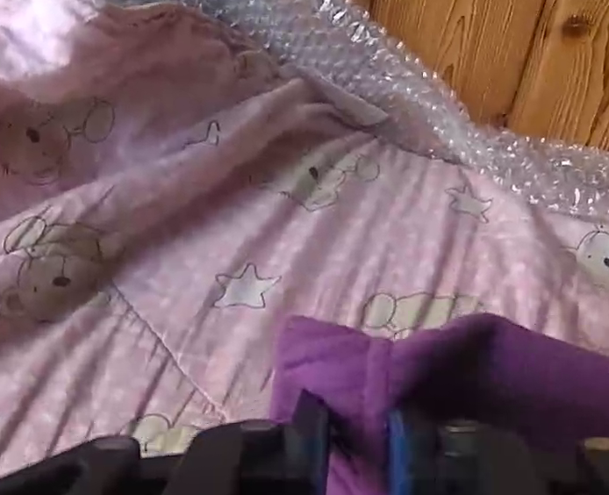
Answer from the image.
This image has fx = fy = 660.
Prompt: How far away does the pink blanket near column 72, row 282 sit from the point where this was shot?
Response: It's about 28.1 centimetres away.

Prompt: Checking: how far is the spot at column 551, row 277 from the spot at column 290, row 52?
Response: Around 17.9 centimetres, point to point.

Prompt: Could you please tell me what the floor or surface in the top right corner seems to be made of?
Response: It seems to be made of wood, with visible grain and a knot.

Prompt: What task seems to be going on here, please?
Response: The gripper seems to be handling a piece of purple cloth, perhaps to move or fold it.

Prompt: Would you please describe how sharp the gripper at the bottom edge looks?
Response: Dark and rather blurry.

